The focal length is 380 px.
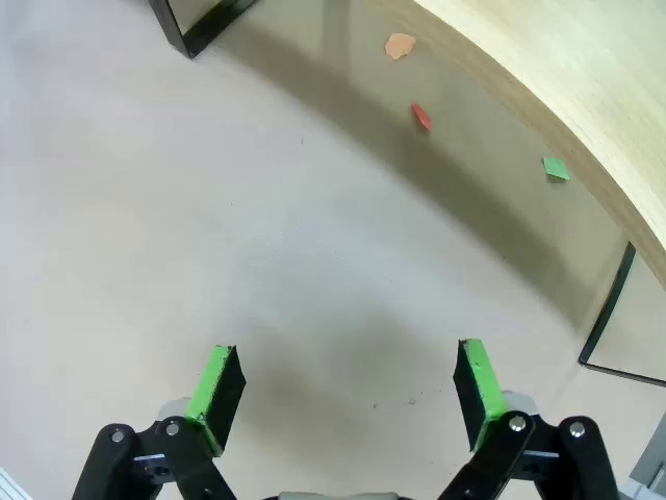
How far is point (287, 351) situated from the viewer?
0.786 ft

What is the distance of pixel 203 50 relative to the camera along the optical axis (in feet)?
0.806

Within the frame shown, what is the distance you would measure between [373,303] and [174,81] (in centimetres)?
21.7

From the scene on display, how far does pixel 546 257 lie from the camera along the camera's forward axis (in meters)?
0.260

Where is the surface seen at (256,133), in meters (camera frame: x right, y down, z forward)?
(-0.052, -0.084, 0.246)

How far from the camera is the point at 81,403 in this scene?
223mm

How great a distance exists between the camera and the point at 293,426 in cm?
23.7

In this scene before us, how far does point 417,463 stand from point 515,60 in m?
0.258

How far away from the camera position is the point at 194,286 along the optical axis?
0.237 meters

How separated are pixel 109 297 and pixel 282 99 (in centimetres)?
18.5

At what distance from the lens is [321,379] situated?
24.0 cm

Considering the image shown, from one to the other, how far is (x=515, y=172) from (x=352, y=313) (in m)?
0.165

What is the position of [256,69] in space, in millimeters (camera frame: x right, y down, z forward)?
(-55, -136, 248)

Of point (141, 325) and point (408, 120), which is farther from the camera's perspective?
point (408, 120)

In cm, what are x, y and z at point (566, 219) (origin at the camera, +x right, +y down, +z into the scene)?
(19.2, -3.0, 26.4)

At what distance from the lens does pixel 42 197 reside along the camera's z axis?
22.8cm

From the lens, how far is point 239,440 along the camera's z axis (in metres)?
0.233

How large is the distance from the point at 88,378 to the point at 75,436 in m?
0.056

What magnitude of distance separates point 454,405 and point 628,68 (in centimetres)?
23.6

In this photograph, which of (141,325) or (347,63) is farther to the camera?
(347,63)
